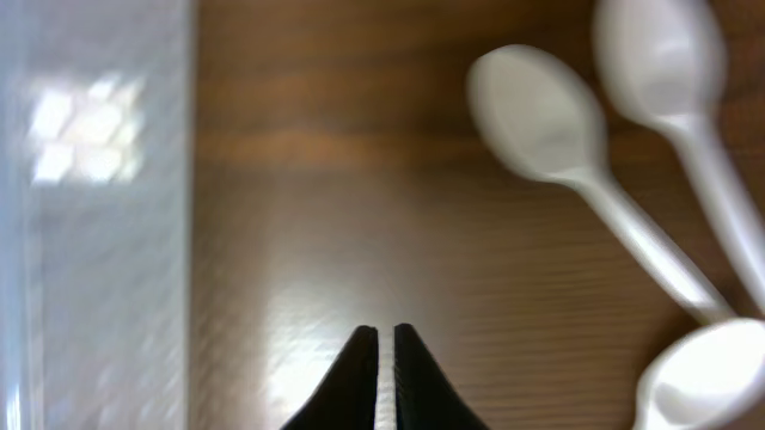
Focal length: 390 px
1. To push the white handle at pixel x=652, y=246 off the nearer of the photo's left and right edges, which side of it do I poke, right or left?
Left.
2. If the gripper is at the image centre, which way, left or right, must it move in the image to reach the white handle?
Right.
